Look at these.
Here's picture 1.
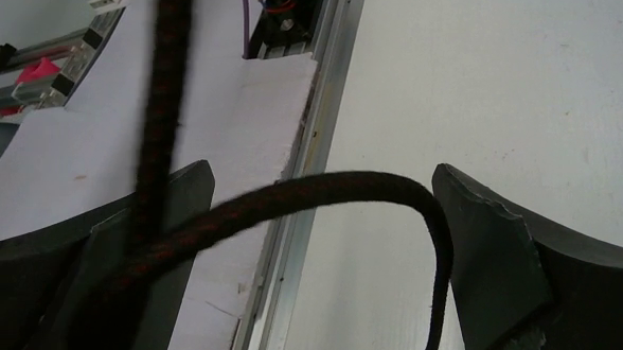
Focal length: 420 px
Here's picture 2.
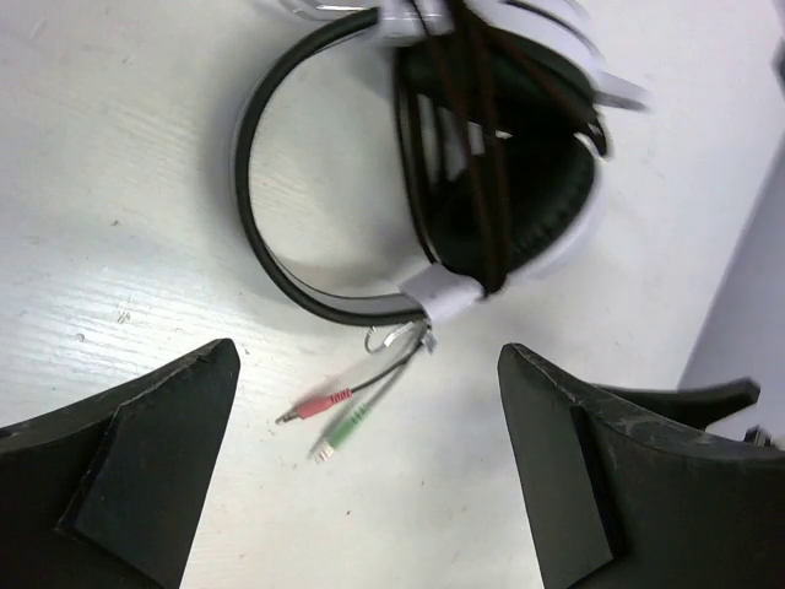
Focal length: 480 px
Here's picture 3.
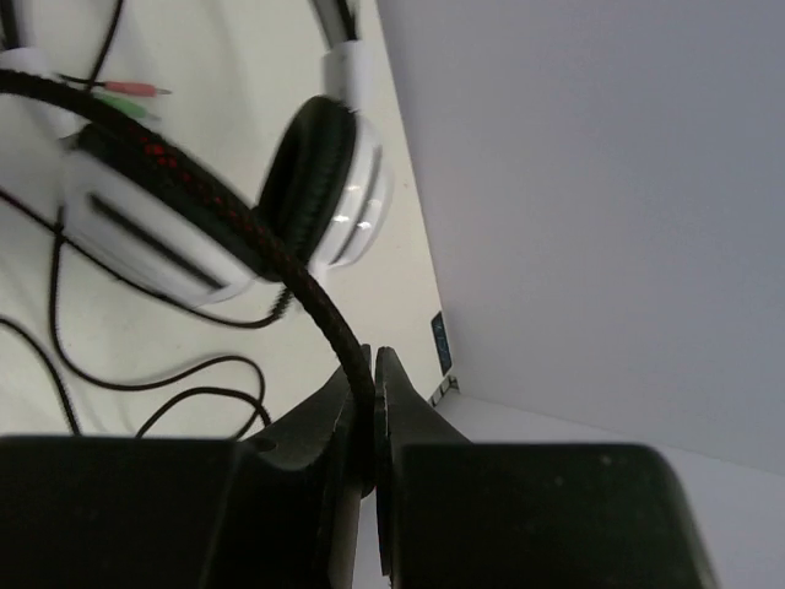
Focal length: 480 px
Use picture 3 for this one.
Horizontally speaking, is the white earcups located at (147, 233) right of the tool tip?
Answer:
No
